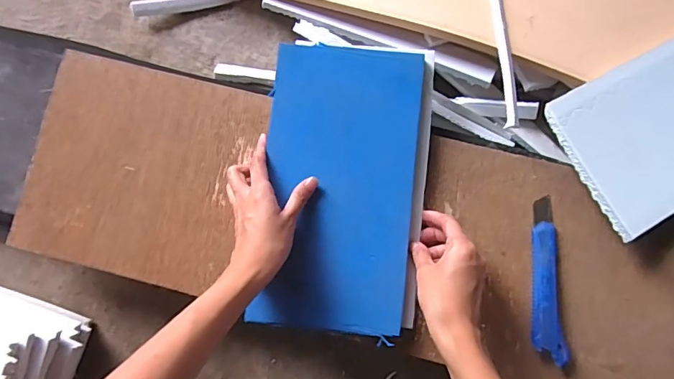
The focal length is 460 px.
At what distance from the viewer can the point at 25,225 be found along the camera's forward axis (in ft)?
1.666

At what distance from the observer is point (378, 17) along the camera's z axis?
1.802ft

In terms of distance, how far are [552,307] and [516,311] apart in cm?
3.4

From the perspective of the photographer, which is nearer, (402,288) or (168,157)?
(402,288)

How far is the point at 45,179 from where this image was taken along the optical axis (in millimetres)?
508

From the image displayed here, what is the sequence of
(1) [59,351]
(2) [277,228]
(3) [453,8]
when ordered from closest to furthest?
(2) [277,228] → (1) [59,351] → (3) [453,8]

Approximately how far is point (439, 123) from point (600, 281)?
0.231 metres

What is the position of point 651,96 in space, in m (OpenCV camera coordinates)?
(0.327, -0.097, 0.482)

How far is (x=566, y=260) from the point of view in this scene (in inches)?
18.44

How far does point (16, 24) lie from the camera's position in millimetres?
621

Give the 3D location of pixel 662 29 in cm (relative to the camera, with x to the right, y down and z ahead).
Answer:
(35.5, -17.4, 50.6)

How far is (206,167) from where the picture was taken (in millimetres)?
503

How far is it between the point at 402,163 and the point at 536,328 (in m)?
0.206

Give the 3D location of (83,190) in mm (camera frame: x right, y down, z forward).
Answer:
(-278, 1, 508)

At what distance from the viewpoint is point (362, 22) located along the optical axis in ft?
1.805

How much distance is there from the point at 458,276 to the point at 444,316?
0.036 meters

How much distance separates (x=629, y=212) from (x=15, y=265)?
2.229 feet

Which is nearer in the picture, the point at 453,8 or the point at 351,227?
the point at 351,227

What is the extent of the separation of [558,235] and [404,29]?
0.935 feet

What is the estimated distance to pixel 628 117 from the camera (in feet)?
1.541

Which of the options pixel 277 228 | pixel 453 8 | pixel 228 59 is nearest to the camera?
pixel 277 228

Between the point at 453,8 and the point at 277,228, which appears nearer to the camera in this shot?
the point at 277,228

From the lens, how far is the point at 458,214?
1.591ft
